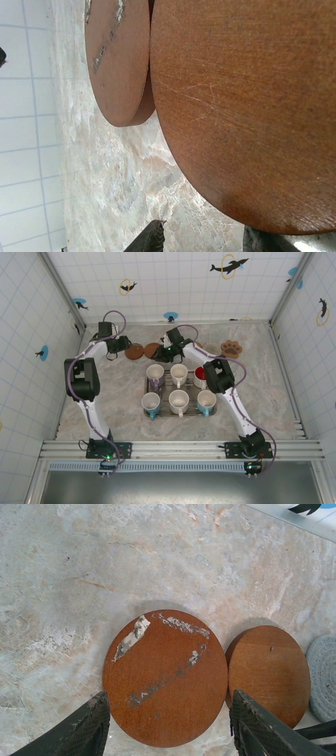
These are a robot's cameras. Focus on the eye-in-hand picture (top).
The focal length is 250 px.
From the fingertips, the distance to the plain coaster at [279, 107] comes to 5.6 cm.
